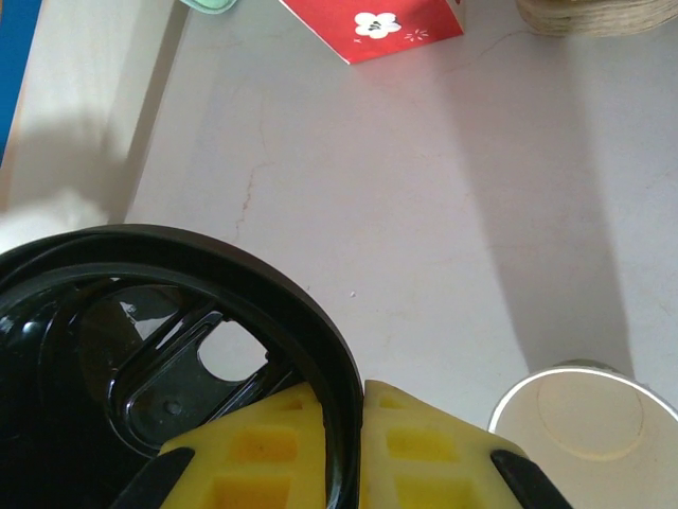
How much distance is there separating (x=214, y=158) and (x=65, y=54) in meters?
0.231

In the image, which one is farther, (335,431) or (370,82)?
(370,82)

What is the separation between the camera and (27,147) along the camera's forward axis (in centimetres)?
50.9

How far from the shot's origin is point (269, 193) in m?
0.439

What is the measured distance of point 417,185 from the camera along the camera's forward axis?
35.5 cm

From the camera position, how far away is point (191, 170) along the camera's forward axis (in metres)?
0.507

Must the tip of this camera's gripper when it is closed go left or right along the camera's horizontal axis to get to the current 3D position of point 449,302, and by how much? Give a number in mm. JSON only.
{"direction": "right", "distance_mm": 89}

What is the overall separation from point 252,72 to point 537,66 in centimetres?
29.6

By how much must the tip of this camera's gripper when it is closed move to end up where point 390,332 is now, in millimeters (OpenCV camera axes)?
(45, 33, 265)

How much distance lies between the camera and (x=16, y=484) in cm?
9.9

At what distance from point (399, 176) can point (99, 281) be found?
0.303 metres

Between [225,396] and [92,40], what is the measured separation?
1.938ft

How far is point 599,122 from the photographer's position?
0.944 ft

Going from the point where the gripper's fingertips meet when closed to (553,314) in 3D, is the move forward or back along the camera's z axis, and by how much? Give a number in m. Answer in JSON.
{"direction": "forward", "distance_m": 0.201}

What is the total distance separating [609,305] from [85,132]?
626 millimetres

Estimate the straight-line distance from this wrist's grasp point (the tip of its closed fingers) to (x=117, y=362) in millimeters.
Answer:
54

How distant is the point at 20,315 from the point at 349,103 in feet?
1.162

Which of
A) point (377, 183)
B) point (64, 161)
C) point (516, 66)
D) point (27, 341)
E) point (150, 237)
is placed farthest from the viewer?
point (64, 161)

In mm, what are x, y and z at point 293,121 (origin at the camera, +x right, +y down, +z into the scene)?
(-44, -137, 429)

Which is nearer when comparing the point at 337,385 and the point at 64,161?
the point at 337,385

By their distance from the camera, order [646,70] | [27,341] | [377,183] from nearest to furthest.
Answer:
[27,341] < [646,70] < [377,183]

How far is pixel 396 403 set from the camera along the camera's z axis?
0.264 ft

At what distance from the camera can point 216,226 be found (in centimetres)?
47.8

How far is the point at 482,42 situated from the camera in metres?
0.333

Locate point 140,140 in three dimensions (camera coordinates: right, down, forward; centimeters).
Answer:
(-27.5, -15.9, 57.9)

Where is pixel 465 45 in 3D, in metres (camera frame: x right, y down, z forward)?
(0.106, -0.172, 0.340)
